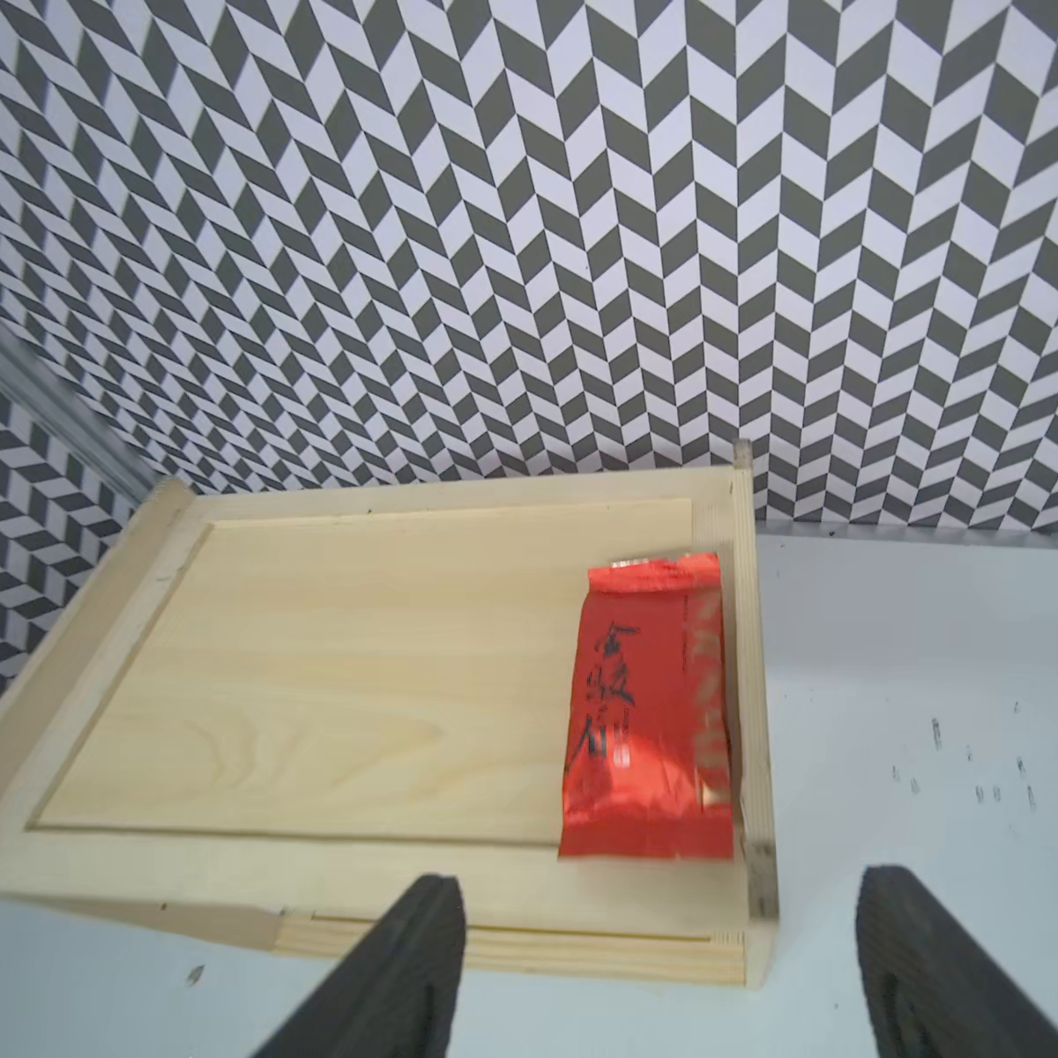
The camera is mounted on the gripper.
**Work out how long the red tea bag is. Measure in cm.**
9.9 centimetres

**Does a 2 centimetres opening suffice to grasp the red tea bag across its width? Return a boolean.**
false

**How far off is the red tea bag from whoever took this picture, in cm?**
18.4 centimetres

